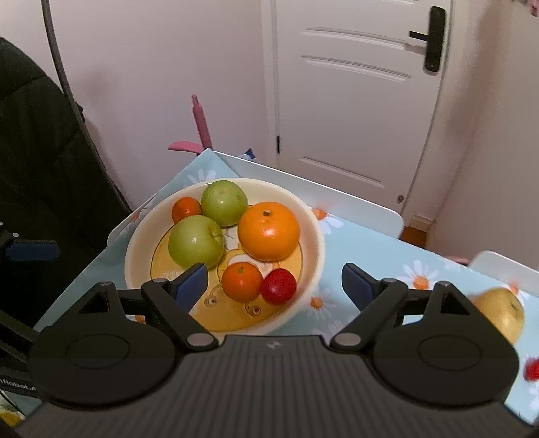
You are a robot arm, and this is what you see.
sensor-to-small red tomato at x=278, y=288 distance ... 20.5 cm
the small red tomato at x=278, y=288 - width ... 3.2 cm
